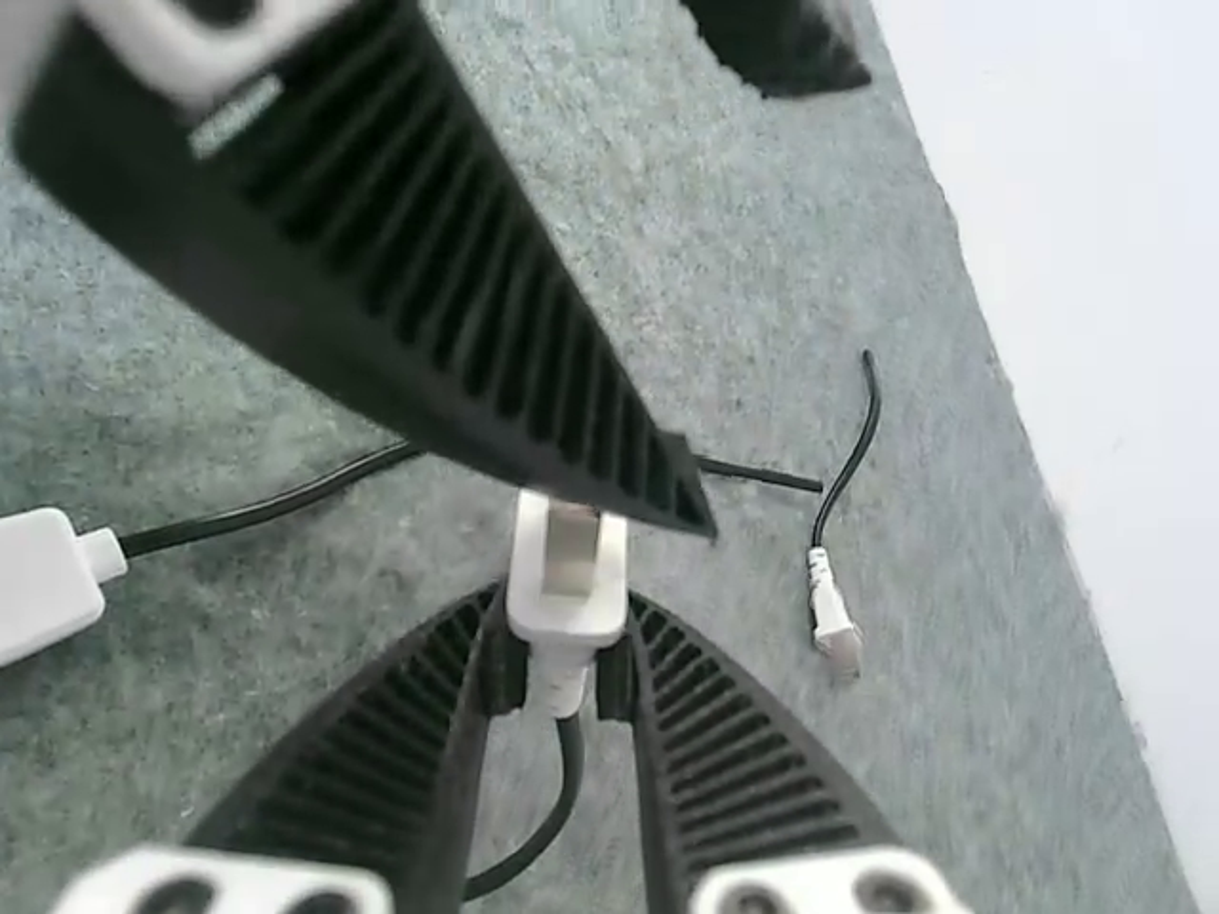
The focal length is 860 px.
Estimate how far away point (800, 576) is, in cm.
34.7
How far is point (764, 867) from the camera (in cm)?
7.8
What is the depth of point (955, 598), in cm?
39.9
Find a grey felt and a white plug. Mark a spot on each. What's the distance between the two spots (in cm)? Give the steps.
Grey felt: pixel (747, 238), depth ≈ 39.7 cm
White plug: pixel (835, 636), depth ≈ 33.9 cm
Difference across the image ≈ 17.4 cm
Depth difference = 39.7 - 33.9 = 5.8 cm
Total distance = √(difference across the image² + depth difference²) = √(17.4² + 5.8²) = 18.3 cm
